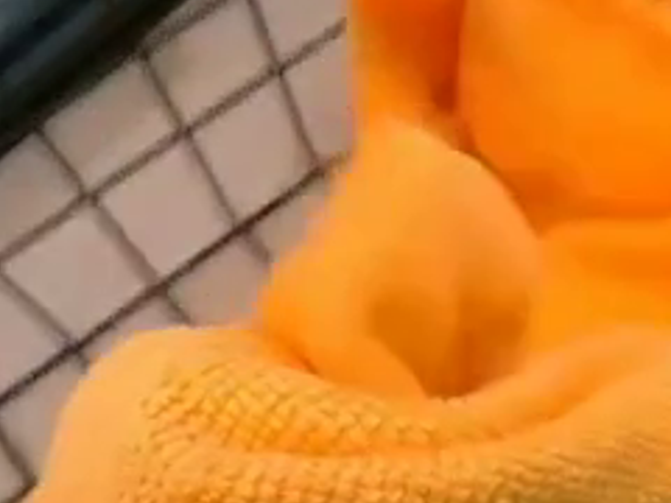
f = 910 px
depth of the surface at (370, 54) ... 23.3 cm
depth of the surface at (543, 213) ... 22.8 cm
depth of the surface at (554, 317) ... 20.7 cm
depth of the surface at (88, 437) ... 8.7 cm
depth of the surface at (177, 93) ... 28.8 cm
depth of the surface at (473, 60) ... 22.8 cm
